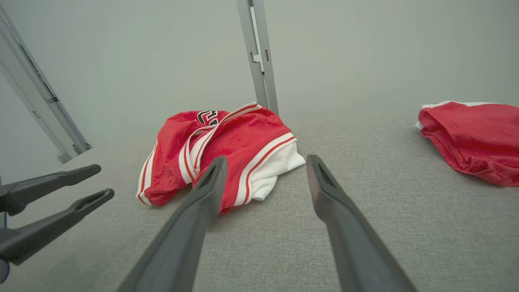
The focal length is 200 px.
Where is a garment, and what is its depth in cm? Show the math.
Pixel: (227, 142)
Endpoints: (140, 171), (297, 149)
Span in pixels = √((297 - 140)² + (171 - 149)²) = 159 px
Actual span ≈ 23.4 cm
Depth = focal length · actual span / span in pixels = 200 · 23.4 / 159 = 29.4 cm
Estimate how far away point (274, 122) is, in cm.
32.5
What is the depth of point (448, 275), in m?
0.159
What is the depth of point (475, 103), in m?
0.299
